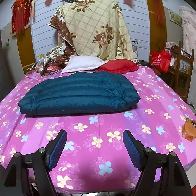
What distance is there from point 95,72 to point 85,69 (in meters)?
0.31

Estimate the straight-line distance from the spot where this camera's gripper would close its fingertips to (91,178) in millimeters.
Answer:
153

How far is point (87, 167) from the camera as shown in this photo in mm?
191

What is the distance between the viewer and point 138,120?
325 millimetres

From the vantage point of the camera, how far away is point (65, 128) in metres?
0.31

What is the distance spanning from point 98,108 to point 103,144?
13.6 cm

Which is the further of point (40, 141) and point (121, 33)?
point (121, 33)

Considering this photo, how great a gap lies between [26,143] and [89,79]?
0.39m

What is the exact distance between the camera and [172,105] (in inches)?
15.20

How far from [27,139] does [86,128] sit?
0.773ft

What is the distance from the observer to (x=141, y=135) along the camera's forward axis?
0.27 meters

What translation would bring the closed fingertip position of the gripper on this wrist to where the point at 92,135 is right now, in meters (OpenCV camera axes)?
(-0.013, 0.072, 0.154)

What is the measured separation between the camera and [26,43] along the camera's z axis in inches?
37.60

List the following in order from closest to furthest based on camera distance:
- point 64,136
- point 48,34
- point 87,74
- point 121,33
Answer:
point 64,136 < point 87,74 < point 121,33 < point 48,34

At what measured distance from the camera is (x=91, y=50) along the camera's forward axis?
107.5cm

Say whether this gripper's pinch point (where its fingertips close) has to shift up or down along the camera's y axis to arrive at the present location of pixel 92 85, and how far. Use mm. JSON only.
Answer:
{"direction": "up", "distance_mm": 102}

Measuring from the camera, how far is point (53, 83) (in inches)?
17.15

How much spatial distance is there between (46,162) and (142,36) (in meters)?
1.56

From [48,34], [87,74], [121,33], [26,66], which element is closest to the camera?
[87,74]

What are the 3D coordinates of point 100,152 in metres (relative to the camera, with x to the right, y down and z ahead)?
(0.008, 0.153, 0.229)

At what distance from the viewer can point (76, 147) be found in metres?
0.24

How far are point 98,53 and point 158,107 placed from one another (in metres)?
0.94

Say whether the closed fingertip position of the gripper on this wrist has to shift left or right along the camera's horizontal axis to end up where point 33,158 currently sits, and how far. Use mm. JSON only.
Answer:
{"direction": "left", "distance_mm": 49}

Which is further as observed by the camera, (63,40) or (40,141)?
(63,40)

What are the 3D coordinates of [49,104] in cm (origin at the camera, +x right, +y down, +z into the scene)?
(-19.2, 2.1, 32.9)

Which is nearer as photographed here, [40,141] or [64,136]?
[64,136]

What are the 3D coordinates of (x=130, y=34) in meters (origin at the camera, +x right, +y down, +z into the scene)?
(0.475, -0.922, 1.041)
